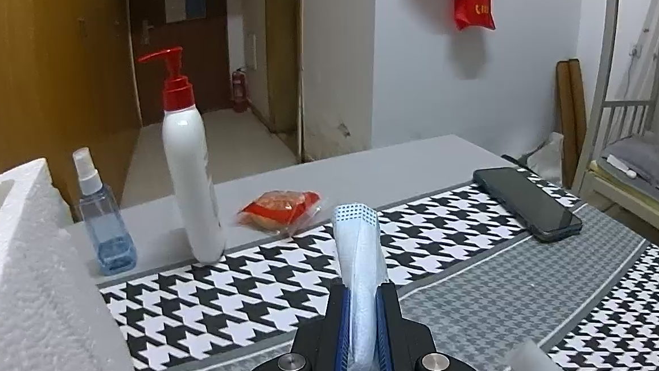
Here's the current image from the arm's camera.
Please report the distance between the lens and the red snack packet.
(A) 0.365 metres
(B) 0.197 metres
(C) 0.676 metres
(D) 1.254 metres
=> A
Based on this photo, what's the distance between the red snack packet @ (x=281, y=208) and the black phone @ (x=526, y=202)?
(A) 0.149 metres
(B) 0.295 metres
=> B
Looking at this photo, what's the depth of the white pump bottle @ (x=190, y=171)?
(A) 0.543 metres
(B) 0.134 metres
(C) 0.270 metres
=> C
